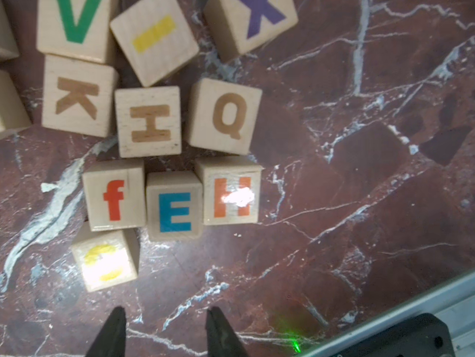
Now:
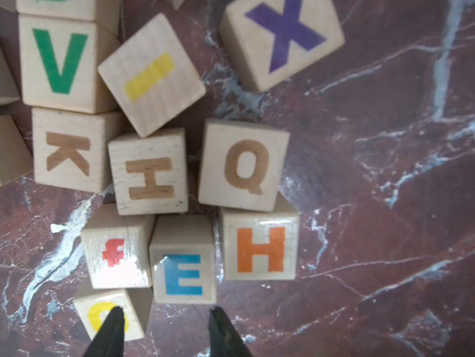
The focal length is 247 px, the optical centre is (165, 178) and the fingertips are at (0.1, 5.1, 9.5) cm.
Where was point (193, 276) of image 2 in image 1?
[183, 213]
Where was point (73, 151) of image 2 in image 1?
[83, 97]
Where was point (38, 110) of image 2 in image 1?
[51, 57]
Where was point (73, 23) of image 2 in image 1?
out of view
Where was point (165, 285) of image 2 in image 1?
[159, 223]
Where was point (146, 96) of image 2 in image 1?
[151, 51]
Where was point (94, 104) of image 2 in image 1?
[104, 55]
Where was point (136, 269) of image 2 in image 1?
[134, 209]
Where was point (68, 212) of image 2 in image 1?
[61, 171]
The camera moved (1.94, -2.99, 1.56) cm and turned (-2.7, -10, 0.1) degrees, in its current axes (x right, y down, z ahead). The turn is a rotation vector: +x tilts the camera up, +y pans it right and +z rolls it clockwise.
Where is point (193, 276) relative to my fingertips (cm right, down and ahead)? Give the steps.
In image 1: (183, 213)
Lens distortion: small
Without the rotation = (183, 213) rotated by (2.7, 10, -0.1) degrees = (227, 202)
Parallax in y = 202 − 276 = -74 px
Pixels from centre = 202 − 178 = 24 px
Depth = (focal length × move down − pixels from centre × move ahead) / parallax = (247 × (-2.99) − 24 × 1.56) / (-74) = (-738.53 − 37.44) / (-74) = -775.97 / (-74) = 10.5 cm
Right of the camera ≈ 1.2 cm
Down from the camera ≈ 3.9 cm
Offset = (right, down, depth) − fingertips = (1.2, 3.9, 10.5) − (0.1, 5.1, 9.5) = (1.1, -1.2, 1.0) cm
Between the fingers? maybe
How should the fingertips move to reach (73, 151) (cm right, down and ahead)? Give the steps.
In image 1: (83, 97)
Lens distortion: small
Without the rotation = (83, 97) rotated by (2.7, 10, -0.1) degrees = (128, 88)
Parallax in y = 88 − 151 = -63 px
Pixels from centre = 88 − 178 = -90 px
Depth = (focal length × move down − pixels from centre × move ahead) / parallax = (247 × (-2.99) − (-90) × 1.56) / (-63) = (-738.53 − (-140.4)) / (-63) = -598.13 / (-63) = 9.5 cm
Right of the camera = (x − centre x) × depth / focal length = (73 − 165) × 9.5 / 247 = -3.5 cm
Down from the camera = (y − centre y) × depth / focal length = (151 − 178) × 9.5 / 247 = -1.0 cm
Offset = (right, down, depth) − fingertips = (-3.5, -1.0, 9.5) − (0.1, 5.1, 9.5) = (-3.6, -6.1, 0.0) cm
Between the fingers? no
